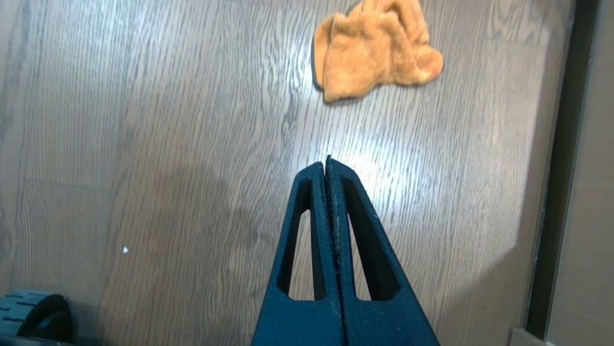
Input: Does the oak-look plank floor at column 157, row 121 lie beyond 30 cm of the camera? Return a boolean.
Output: True
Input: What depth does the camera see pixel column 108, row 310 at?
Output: I'd estimate 55.9 cm.
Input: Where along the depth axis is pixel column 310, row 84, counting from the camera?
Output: Close to 58.2 cm.
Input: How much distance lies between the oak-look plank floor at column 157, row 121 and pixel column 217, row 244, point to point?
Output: I get 19.9 cm.
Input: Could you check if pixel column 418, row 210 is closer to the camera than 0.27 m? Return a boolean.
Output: False
